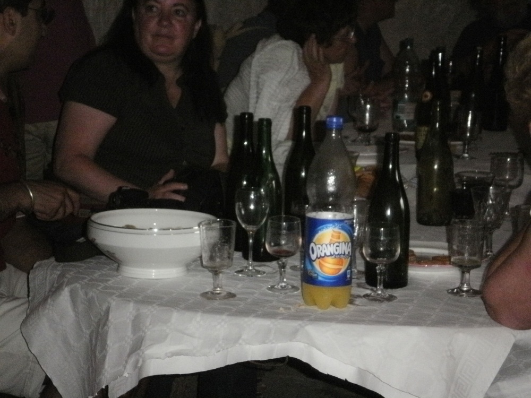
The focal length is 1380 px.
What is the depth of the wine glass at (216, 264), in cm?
257.2
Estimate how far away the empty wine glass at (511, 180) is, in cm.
326.9
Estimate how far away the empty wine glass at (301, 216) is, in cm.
279.4
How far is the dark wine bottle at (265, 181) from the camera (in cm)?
285.9
